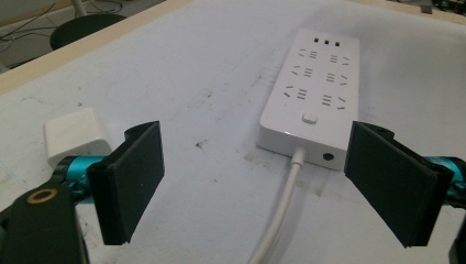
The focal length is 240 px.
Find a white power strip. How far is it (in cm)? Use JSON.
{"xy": [309, 114], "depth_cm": 22.5}
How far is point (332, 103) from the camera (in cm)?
24.2
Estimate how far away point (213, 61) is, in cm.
35.7
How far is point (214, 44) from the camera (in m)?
0.40
